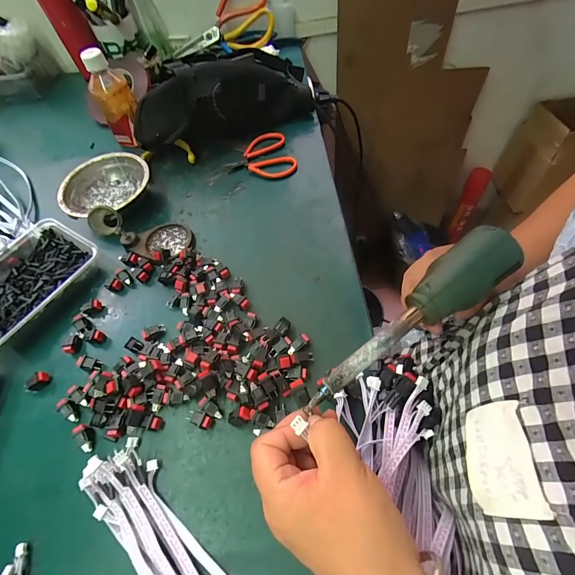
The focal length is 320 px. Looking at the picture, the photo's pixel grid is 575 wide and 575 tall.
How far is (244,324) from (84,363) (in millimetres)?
178

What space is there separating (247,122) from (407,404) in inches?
19.29

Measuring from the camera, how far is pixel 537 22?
61.4 cm

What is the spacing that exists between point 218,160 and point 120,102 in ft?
0.54

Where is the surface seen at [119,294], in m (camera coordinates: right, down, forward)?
(-0.211, 0.008, 0.401)

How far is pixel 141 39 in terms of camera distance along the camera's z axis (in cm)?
59.4

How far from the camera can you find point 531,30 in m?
0.63

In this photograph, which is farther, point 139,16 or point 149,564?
point 139,16

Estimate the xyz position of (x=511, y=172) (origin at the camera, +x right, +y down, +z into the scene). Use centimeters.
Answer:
(63.2, -32.4, 89.9)

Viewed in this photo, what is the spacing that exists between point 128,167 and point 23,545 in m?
0.45

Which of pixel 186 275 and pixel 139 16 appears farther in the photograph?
pixel 139 16

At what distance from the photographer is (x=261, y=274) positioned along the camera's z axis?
0.39 meters

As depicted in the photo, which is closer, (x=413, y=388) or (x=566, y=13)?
(x=413, y=388)

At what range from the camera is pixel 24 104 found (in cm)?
61.6

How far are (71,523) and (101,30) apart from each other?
29.47 inches

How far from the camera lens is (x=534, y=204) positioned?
887 mm

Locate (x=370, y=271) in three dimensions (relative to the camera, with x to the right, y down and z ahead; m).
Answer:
(0.304, -0.059, 1.162)

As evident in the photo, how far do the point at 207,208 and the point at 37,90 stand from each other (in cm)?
48.3

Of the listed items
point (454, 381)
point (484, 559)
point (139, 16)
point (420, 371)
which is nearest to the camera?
point (484, 559)

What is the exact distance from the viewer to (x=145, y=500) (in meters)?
0.27

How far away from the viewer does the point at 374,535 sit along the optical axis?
0.16m

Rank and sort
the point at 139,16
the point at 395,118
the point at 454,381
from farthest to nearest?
the point at 395,118 → the point at 139,16 → the point at 454,381

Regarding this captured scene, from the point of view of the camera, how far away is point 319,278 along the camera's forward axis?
1.254ft
